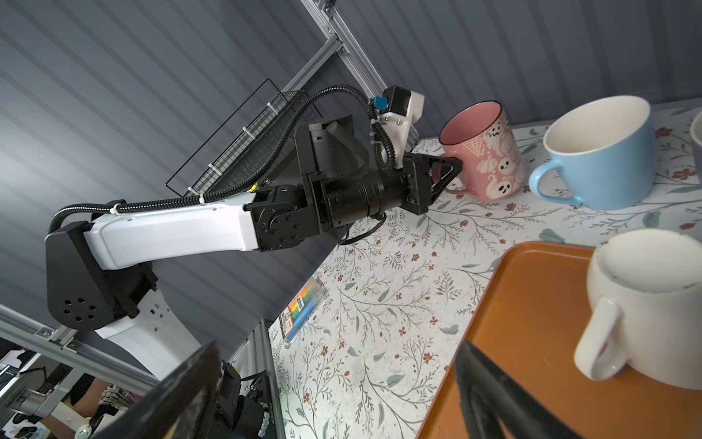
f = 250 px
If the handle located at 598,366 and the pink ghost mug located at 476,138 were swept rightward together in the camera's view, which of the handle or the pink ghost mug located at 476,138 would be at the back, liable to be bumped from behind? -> the pink ghost mug
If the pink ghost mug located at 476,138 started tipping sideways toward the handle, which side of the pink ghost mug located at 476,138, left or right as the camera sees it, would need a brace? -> right
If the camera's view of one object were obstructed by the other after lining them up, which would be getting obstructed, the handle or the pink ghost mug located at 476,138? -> the pink ghost mug
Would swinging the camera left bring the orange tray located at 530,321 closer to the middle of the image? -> no
